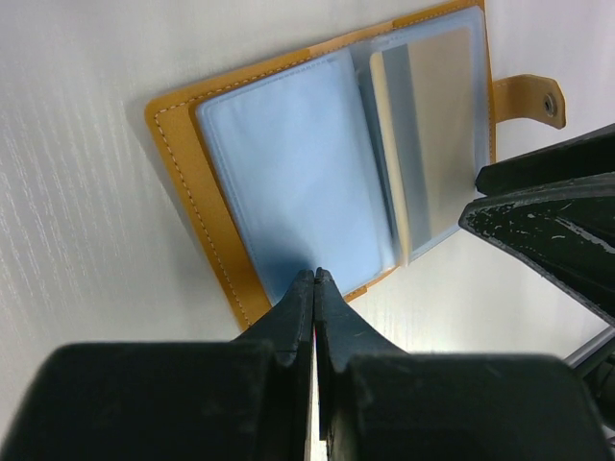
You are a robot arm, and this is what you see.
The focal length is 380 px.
| the spot at pixel 70,335 z-depth (mm) | 115 |
| range to the spot at pixel 173,159 (mm) | 116 |
| the spot at pixel 355,177 z distance from camera (mm) | 148 |
| the spot at pixel 196,216 distance from viewpoint (mm) | 124 |
| the spot at pixel 117,403 range from camera (mm) | 31 |
| the spot at pixel 112,397 distance to camera (mm) | 31 |
| depth of the spot at pixel 419,238 (mm) | 175 |
